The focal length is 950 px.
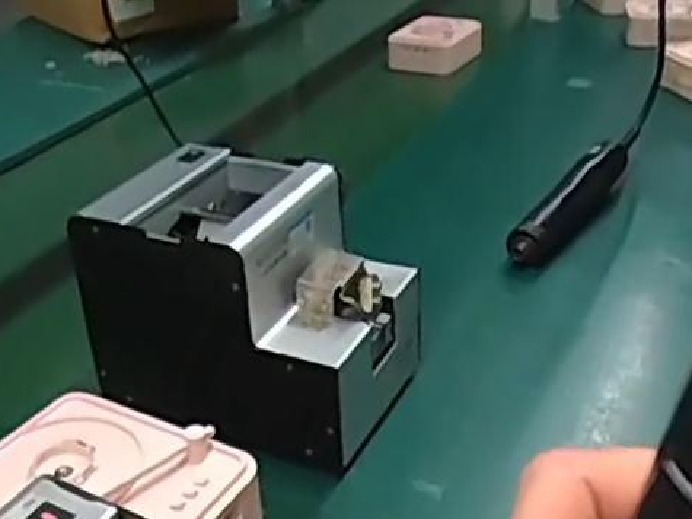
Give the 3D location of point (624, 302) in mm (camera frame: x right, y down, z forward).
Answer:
(218, 34, 743)

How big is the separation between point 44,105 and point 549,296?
72.8 cm

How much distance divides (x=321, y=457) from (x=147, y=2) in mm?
970

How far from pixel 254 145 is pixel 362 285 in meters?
0.948

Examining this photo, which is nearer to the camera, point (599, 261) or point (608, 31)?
point (599, 261)

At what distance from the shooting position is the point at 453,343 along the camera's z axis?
0.739 m

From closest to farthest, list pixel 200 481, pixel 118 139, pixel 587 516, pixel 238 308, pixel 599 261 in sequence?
pixel 587 516 → pixel 200 481 → pixel 238 308 → pixel 599 261 → pixel 118 139

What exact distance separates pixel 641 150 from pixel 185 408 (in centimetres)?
55.1

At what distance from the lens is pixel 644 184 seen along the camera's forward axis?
890mm

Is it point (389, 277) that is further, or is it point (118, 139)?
point (118, 139)

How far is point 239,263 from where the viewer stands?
1.736ft

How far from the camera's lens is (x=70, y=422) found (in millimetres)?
474

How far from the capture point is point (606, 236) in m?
0.832

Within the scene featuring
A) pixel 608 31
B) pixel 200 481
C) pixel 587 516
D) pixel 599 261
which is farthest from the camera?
pixel 608 31

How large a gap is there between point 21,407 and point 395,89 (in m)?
0.889

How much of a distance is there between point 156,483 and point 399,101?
41.55 inches

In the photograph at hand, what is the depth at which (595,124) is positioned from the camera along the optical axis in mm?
1384

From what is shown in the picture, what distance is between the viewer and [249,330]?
0.548 metres

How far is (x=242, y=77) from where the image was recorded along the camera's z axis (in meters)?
1.546

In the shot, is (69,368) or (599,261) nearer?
(69,368)

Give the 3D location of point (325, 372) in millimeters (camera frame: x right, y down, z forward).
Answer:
(-12, 64, 538)

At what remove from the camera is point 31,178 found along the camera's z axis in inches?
40.82

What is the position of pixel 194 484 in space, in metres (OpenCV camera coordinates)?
(-0.070, 0.105, 0.439)
